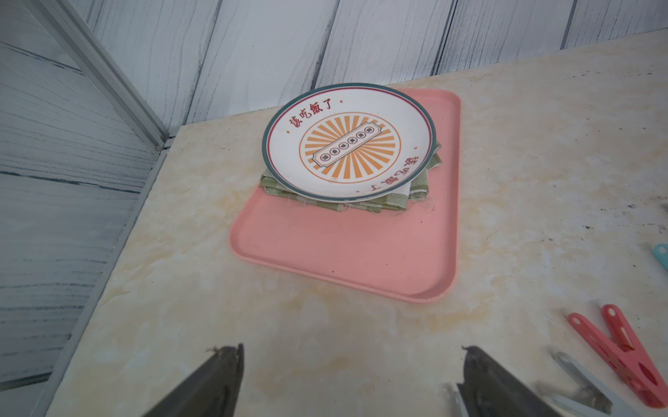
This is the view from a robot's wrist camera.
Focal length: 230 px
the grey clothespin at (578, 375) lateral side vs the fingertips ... right
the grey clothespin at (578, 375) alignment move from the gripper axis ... right by 153 mm; down by 64 mm
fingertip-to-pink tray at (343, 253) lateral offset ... right by 3 mm
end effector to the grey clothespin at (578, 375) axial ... 29 mm
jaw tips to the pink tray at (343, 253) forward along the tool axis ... 121 mm
